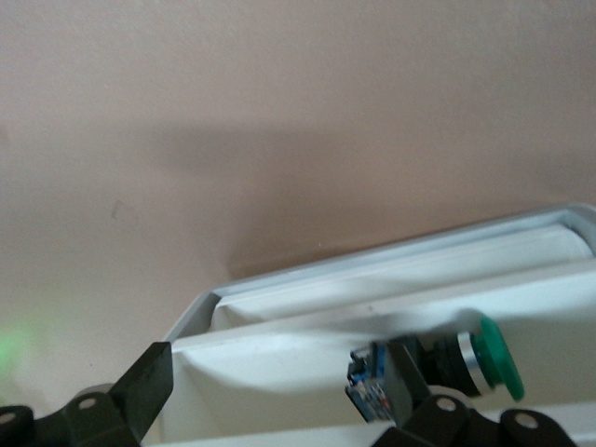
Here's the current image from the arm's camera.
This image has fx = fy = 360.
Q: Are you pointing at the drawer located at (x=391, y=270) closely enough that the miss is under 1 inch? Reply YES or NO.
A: NO
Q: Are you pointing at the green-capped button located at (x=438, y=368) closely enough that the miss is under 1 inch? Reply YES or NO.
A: NO
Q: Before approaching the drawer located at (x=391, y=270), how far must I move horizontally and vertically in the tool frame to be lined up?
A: 72 millimeters to the right, 25 millimeters up
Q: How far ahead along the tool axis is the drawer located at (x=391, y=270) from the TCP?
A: about 87 millimeters
